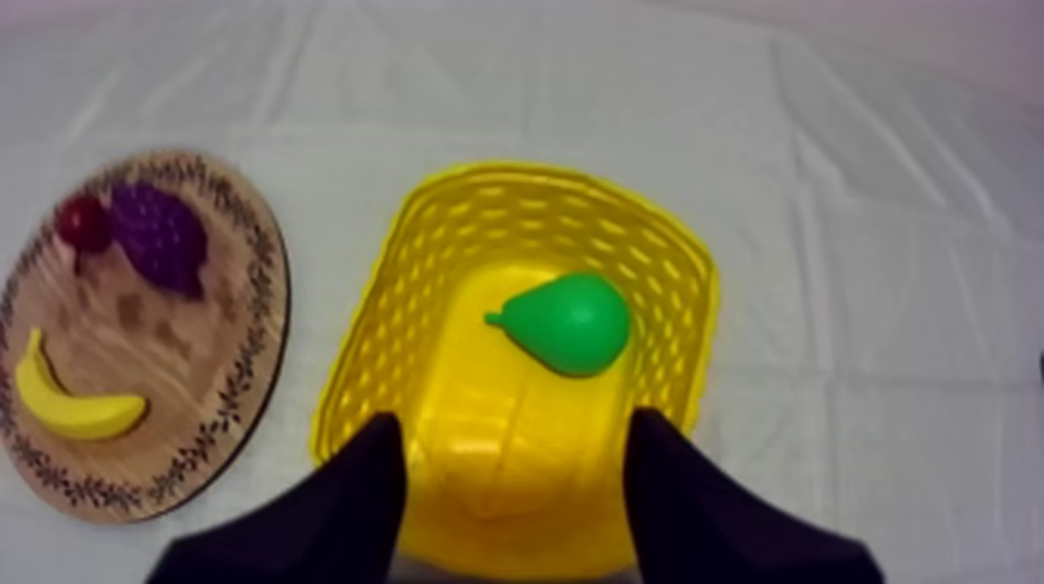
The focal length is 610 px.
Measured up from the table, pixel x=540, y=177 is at 10 centimetres.
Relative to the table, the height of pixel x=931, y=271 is 0 centimetres.
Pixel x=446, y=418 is 0 centimetres above the table.
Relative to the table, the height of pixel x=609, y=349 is 3 centimetres.
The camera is 38 centimetres above the table.
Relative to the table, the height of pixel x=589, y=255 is 3 centimetres.
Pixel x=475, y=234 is 4 centimetres above the table.
